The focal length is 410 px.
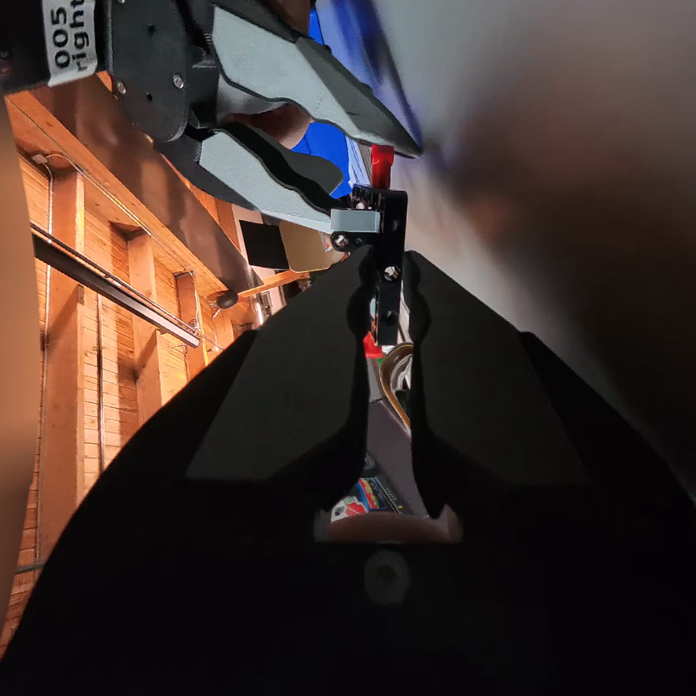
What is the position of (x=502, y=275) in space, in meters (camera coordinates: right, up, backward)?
(0.046, 0.022, -0.116)

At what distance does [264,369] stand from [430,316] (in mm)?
40

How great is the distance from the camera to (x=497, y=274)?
120 mm

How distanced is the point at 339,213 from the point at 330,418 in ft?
0.30

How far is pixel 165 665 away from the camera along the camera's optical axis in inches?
2.00

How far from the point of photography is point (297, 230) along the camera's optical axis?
2.24 metres

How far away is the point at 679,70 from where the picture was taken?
1.50 inches

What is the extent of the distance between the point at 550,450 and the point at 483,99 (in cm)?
7.8

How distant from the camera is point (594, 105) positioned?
53 millimetres

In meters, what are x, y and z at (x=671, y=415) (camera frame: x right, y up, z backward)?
(0.052, -0.010, -0.063)

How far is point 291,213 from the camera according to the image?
19.5 centimetres

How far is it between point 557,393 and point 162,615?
0.07 metres

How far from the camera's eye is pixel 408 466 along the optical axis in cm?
47.2

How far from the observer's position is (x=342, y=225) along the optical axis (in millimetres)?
147

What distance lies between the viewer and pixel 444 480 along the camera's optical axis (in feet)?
0.24

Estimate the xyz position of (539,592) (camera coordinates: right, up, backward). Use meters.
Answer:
(0.023, -0.028, -0.051)

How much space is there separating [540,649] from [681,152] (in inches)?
2.30
